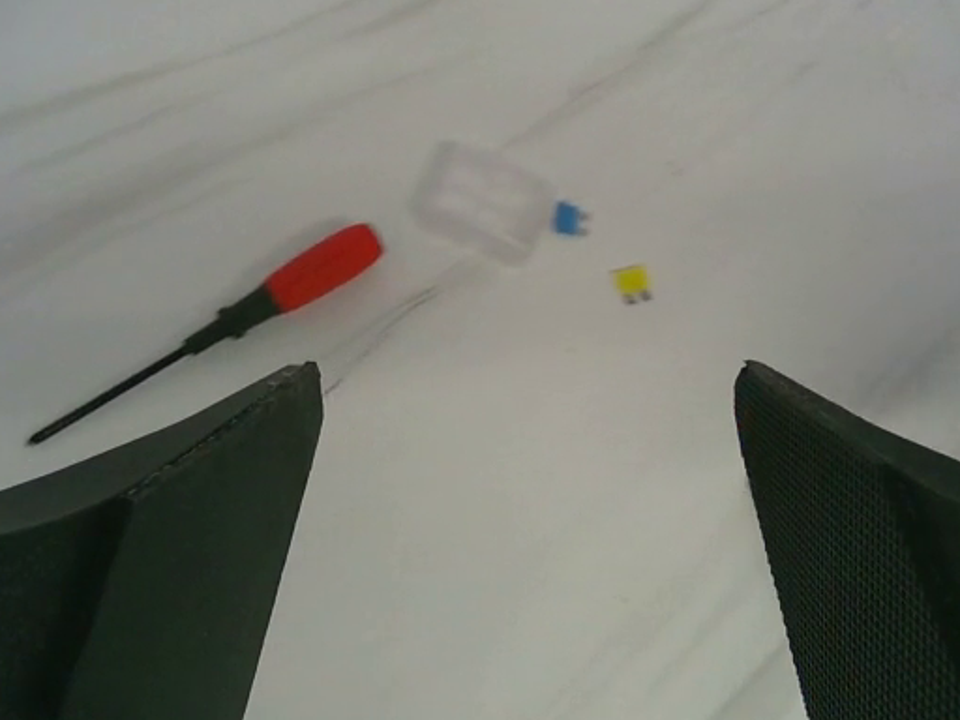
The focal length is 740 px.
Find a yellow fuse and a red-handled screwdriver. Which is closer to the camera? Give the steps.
Yellow fuse: at (632, 285), depth ~ 40.8 cm
Red-handled screwdriver: at (325, 267), depth ~ 33.9 cm
Depths: 33.9 < 40.8
Closer: red-handled screwdriver
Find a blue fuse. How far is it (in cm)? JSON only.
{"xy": [570, 220], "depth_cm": 41.3}
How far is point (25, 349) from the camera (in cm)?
30.6
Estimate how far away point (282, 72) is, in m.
0.397
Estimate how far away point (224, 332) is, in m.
0.323
